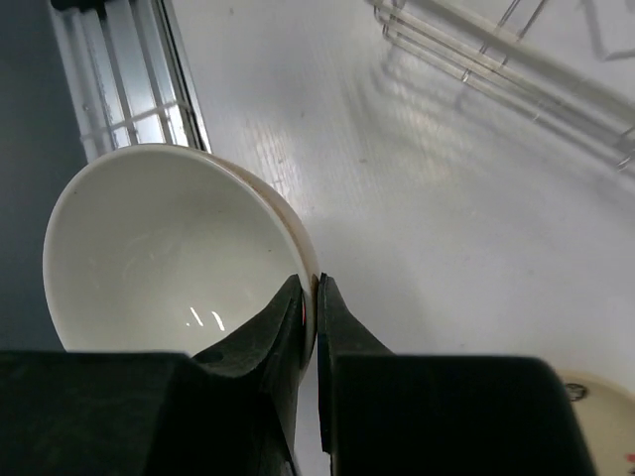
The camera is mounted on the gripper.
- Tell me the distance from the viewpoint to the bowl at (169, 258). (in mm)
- 186 mm.
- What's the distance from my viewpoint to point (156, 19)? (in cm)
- 32 cm.
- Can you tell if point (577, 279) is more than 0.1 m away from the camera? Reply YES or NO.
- YES.
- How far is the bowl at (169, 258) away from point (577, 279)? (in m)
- 0.25 m.
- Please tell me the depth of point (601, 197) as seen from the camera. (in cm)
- 26 cm.
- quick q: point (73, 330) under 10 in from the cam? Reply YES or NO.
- YES.
